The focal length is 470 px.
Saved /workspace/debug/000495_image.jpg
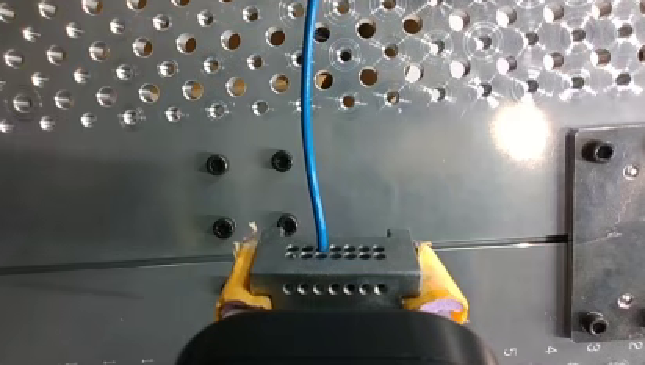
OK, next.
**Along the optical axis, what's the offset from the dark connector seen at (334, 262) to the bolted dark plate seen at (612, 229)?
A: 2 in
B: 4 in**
B: 4 in

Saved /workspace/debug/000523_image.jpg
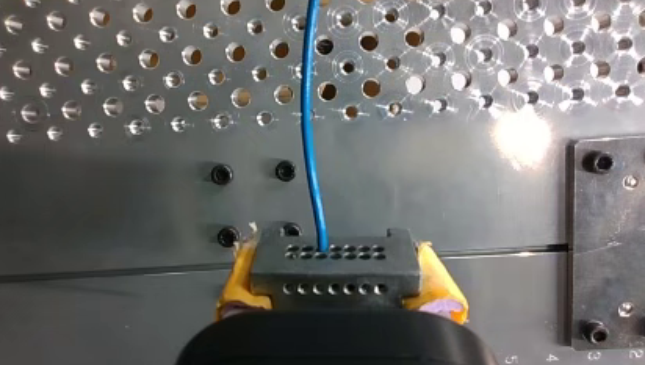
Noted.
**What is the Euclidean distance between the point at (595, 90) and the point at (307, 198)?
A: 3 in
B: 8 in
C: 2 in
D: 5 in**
D: 5 in

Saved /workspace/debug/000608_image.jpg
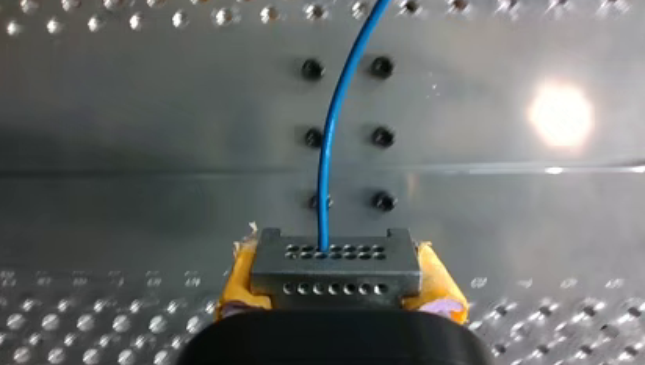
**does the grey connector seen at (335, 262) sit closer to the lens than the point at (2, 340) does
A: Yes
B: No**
A: Yes

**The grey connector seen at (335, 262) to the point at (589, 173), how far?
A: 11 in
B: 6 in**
B: 6 in

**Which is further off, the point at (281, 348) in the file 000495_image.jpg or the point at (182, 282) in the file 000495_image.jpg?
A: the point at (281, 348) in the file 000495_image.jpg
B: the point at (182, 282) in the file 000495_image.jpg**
B: the point at (182, 282) in the file 000495_image.jpg

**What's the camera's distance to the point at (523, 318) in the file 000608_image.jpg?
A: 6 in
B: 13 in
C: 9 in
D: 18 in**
C: 9 in

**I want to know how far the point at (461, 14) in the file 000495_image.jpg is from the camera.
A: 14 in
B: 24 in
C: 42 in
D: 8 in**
D: 8 in

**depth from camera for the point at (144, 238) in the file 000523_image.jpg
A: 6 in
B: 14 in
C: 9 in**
C: 9 in

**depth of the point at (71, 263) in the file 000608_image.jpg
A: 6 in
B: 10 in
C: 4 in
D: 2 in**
B: 10 in

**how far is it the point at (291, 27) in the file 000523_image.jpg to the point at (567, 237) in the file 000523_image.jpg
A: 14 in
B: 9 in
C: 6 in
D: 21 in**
C: 6 in

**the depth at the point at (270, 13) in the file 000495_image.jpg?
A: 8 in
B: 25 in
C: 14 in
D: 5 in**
A: 8 in

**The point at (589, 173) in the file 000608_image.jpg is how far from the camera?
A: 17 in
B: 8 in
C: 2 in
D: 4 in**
B: 8 in

